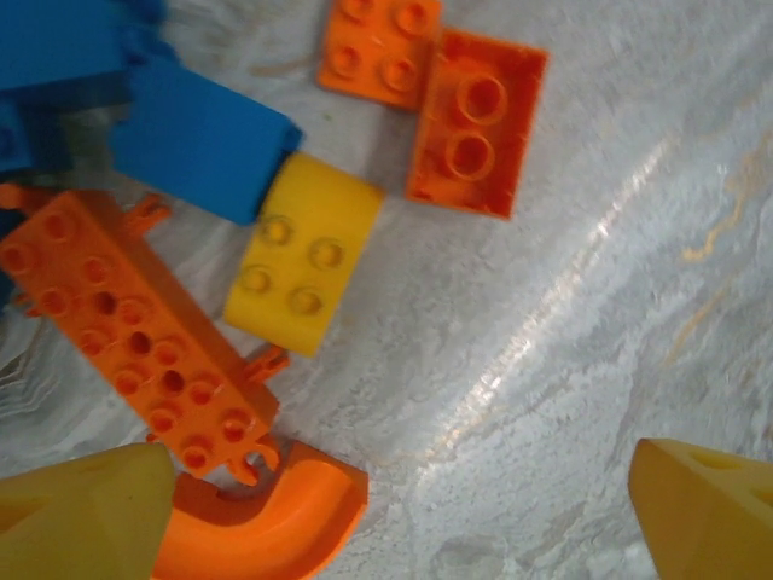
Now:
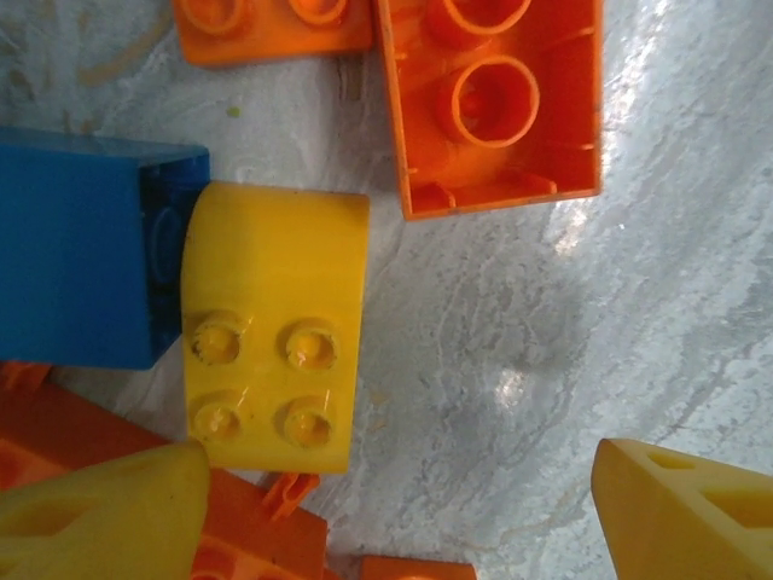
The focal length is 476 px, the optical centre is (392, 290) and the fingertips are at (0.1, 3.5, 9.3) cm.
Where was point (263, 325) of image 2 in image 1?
[306, 233]
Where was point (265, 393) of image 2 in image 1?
[291, 274]
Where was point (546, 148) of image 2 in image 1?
[491, 192]
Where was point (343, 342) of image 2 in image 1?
[348, 259]
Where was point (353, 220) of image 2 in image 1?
[375, 197]
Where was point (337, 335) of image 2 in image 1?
[347, 252]
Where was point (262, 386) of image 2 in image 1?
[292, 269]
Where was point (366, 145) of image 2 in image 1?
[393, 161]
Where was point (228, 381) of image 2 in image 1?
[273, 259]
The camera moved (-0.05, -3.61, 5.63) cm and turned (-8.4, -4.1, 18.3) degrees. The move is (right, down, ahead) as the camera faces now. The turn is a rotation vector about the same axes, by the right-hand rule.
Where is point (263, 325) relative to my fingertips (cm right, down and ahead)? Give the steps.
Match in image 1: (306, 233)
Lens distortion: small
Corrected for the turn = (306, 233) rotated by (8.4, 4.1, -18.3) degrees = (314, 188)
Disparity in y = 188 − 325 = -137 px
Pixels from centre = 188 − 290 = -102 px
Depth = (focal length × move down − pixels from centre × move ahead) ÷ disparity = (476 × (-3.61) − (-102) × 5.63) ÷ (-137) = (-1718.36 − (-574.26)) ÷ (-137) = -1144.1 ÷ (-137) = 8.4 cm
Right of the camera = (x − centre x) × depth ÷ focal length = (263 − 392) × 8.4 ÷ 476 = -2.3 cm
Down from the camera = (y − centre y) × depth ÷ focal length = (325 − 290) × 8.4 ÷ 476 = 0.6 cm
From the fingertips = (right, down, depth) − fingertips = (-2.3, 0.6, 8.4) − (0.1, 3.5, 9.3) = (-2.4, -2.9, -0.9) cm
Would closing now pinch that exact spot? no
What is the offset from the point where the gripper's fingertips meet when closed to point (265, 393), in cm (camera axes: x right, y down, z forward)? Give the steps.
Match in image 1: (291, 274)
Lens distortion: small
Corrected for the turn = (291, 274) rotated by (8.4, 4.1, -18.3) degrees = (314, 232)
Disparity in y = 232 − 393 = -161 px
Pixels from centre = 232 − 290 = -58 px
Depth = (focal length × move down − pixels from centre × move ahead) ÷ disparity = (476 × (-3.61) − (-58) × 5.63) ÷ (-161) = (-1718.36 − (-326.54)) ÷ (-161) = -1391.82 ÷ (-161) = 8.6 cm
Right of the camera = (x − centre x) × depth ÷ focal length = (265 − 392) × 8.6 ÷ 476 = -2.3 cm
Down from the camera = (y − centre y) × depth ÷ focal length = (393 − 290) × 8.6 ÷ 476 = 1.9 cm
From the fingertips = (right, down, depth) − fingertips = (-2.3, 1.9, 8.6) − (0.1, 3.5, 9.3) = (-2.4, -1.6, -0.7) cm
Would closing now pinch that exact spot? maybe
